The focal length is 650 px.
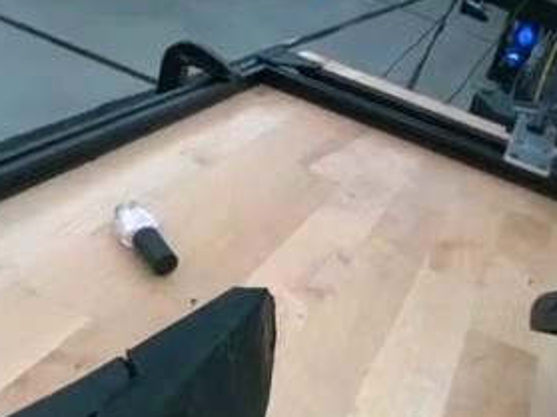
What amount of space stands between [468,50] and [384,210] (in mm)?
3903

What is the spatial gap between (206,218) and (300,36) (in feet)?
12.24

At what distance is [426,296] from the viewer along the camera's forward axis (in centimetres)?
43.6

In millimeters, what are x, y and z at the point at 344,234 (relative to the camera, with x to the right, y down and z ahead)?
(50, 19, 486)

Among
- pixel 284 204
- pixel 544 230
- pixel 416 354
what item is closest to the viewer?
pixel 416 354

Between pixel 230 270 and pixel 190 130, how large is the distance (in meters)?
0.20

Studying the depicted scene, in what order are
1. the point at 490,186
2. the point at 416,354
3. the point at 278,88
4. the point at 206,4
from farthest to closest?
1. the point at 206,4
2. the point at 278,88
3. the point at 490,186
4. the point at 416,354

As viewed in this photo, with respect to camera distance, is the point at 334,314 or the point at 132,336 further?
the point at 334,314

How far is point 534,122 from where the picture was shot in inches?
28.70

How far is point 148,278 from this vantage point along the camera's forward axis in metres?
0.40

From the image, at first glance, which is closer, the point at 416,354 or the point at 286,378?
the point at 286,378

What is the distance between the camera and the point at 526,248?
52.8 centimetres

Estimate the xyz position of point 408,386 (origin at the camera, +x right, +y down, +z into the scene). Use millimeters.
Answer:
(73, 99, 356)

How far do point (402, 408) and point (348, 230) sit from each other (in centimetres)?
17.5

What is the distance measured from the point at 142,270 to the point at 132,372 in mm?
332

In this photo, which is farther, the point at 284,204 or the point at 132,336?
the point at 284,204

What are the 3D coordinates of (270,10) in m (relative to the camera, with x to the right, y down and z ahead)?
(-0.045, -1.337, 4.384)

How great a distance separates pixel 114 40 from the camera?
125.93 inches

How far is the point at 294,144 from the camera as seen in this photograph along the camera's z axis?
60.2 centimetres

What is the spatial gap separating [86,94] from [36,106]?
0.736 ft

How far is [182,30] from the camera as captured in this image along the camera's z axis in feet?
11.86

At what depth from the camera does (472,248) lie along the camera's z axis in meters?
0.51

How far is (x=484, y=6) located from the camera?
119.6 cm
